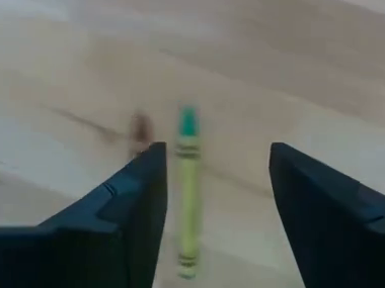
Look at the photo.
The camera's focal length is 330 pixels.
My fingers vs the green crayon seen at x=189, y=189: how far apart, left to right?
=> 14 mm to the left.
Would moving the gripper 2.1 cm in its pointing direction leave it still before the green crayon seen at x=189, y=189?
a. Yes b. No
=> a. Yes
